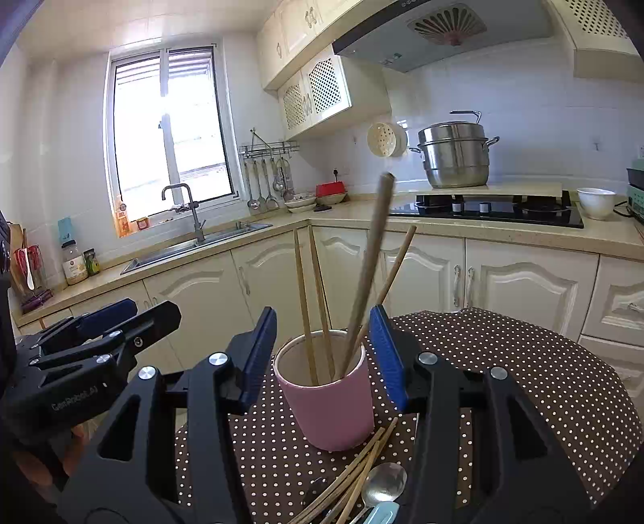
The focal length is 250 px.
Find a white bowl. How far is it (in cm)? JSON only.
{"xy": [332, 199], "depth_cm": 163.4}
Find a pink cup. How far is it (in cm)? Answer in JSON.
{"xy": [334, 413], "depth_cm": 16.8}
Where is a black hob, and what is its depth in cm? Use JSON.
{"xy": [528, 210], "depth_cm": 56.5}
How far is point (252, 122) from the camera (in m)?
1.550
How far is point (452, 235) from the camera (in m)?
0.619
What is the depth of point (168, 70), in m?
1.163
